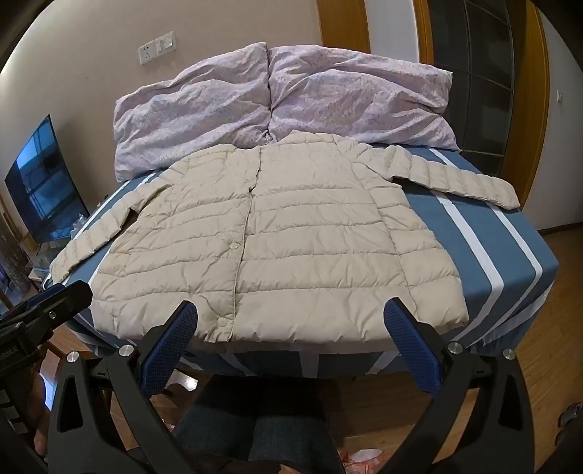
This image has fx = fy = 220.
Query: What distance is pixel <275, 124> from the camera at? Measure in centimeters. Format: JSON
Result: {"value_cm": 62.2}
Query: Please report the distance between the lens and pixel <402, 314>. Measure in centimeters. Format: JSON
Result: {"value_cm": 9.2}
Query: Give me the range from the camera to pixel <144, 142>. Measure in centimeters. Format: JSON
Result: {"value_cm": 61.9}
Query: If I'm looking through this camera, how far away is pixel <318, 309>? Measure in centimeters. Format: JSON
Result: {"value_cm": 20.7}
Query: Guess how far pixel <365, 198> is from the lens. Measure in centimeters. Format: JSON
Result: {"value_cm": 32.8}
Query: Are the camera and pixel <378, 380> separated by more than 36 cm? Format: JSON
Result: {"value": true}
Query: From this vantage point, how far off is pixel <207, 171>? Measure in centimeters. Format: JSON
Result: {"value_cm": 50.4}
